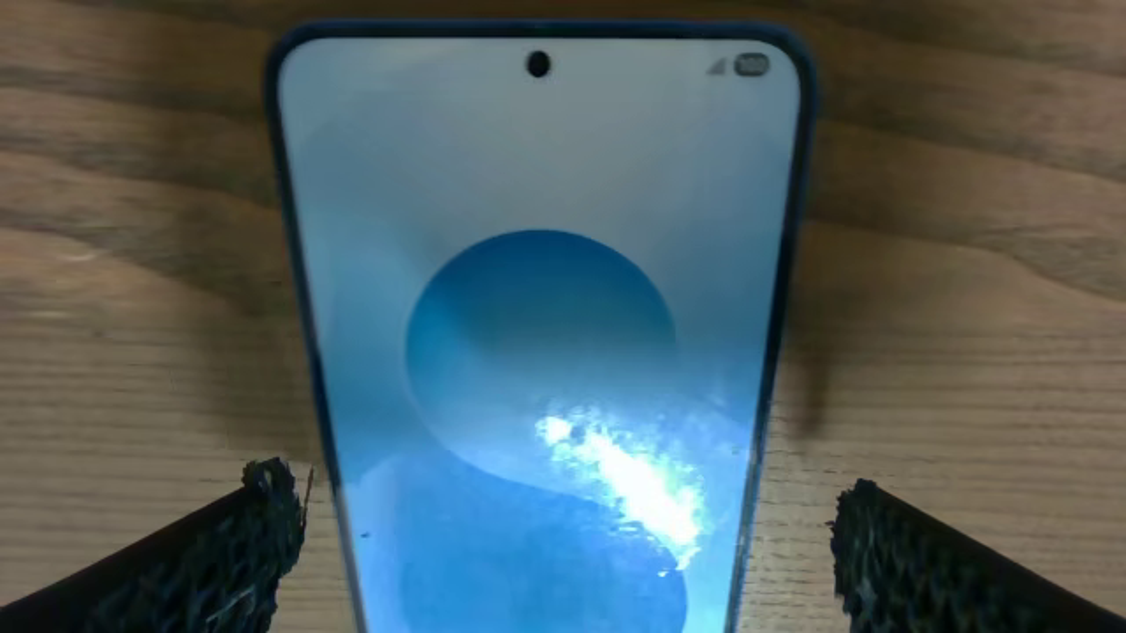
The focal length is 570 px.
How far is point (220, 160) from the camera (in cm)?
8.8
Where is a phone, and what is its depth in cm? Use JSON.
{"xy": [541, 169], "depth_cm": 8.9}
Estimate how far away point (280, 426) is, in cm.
10.5
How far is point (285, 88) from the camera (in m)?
0.084
